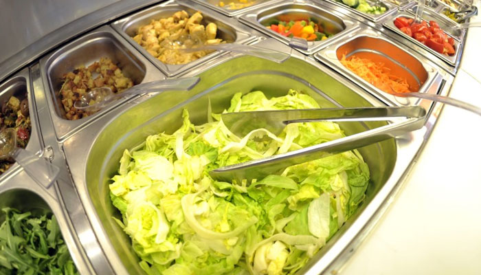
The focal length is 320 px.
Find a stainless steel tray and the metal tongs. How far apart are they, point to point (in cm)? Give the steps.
Stainless steel tray: at (384, 54), depth: about 49.6 cm
Metal tongs: at (320, 149), depth: about 28.0 cm
Gap in the image plane: about 20.6 cm
Depth gap = 49.6 - 28.0 = 21.6 cm
Total distance = sqrt(gap in the image plane^2 + depth gap^2) = sqrt(20.6^2 + 21.6^2) = 29.8 cm
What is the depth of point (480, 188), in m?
0.294
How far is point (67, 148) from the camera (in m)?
0.301
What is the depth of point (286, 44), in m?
0.436
